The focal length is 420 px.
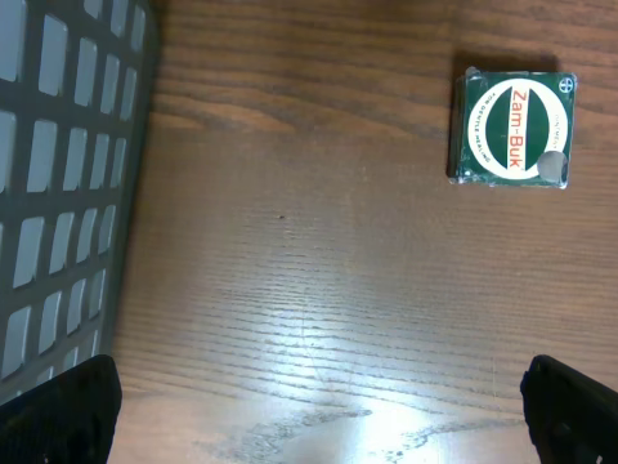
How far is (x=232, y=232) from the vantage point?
0.275 m

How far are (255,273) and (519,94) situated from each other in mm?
190

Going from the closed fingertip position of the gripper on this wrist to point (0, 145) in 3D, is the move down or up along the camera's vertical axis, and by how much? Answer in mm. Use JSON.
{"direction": "up", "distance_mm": 63}

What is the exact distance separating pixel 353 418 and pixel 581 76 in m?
0.260

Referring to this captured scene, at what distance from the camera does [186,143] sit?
27.2 centimetres

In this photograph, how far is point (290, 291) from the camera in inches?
10.84

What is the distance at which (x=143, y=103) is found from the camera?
0.265 meters

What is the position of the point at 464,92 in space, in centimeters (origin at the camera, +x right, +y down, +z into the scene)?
(8.7, -7.9, 23.3)

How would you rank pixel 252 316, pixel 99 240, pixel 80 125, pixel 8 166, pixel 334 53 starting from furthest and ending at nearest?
pixel 252 316
pixel 334 53
pixel 99 240
pixel 80 125
pixel 8 166

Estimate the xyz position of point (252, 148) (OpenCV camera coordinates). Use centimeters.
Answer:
(-3.6, -5.3, 26.8)

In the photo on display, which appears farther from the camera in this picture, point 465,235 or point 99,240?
point 465,235

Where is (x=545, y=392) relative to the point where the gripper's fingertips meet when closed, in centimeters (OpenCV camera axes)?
(4.6, -0.2, -1.4)

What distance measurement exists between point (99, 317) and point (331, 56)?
216mm

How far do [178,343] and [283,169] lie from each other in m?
0.138

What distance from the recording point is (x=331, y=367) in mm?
278

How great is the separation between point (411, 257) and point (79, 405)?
0.215 meters

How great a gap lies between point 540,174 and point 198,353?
9.48 inches

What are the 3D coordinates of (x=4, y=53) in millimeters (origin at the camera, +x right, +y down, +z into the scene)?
(-97, -57, 134)

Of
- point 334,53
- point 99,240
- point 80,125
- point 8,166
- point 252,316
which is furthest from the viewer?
point 252,316

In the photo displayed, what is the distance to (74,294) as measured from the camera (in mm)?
218

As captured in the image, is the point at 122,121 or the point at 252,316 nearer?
the point at 122,121

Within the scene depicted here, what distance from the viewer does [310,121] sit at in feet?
0.865

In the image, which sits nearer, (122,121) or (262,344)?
(122,121)

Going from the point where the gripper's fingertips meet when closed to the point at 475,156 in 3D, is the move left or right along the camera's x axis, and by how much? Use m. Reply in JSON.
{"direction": "right", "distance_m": 0.093}

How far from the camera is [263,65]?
0.263m

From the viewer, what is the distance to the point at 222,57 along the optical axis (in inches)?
10.41

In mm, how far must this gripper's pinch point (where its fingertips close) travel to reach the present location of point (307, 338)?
186
